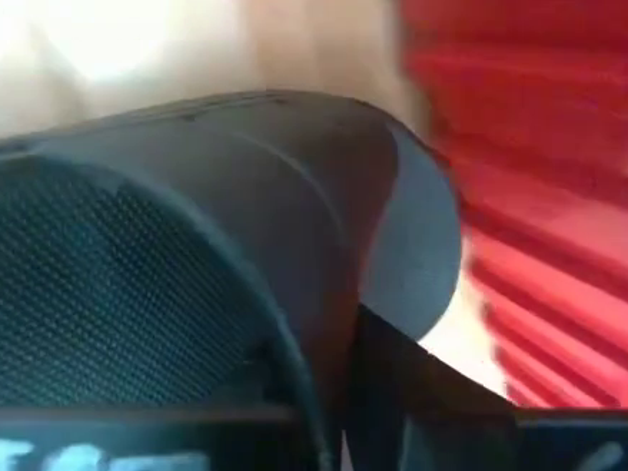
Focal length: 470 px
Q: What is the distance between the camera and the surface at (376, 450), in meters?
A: 0.073
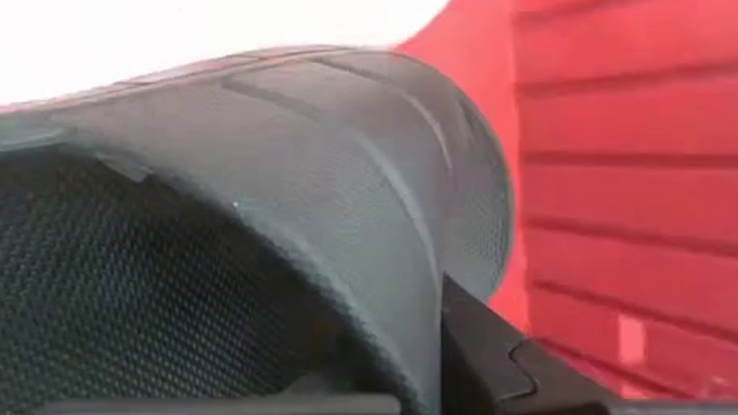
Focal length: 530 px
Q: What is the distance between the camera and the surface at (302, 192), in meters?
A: 0.075
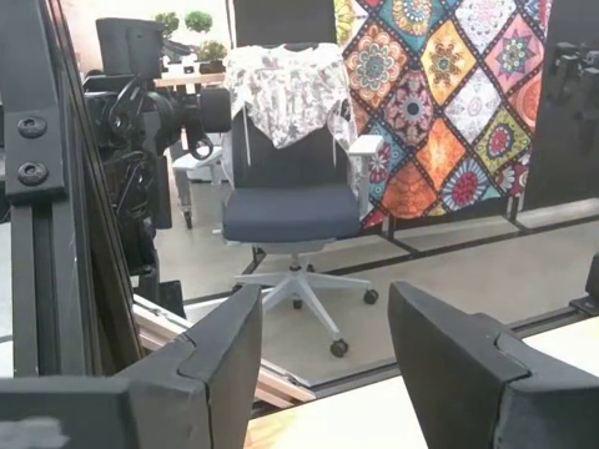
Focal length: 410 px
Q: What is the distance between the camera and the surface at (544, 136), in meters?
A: 2.564
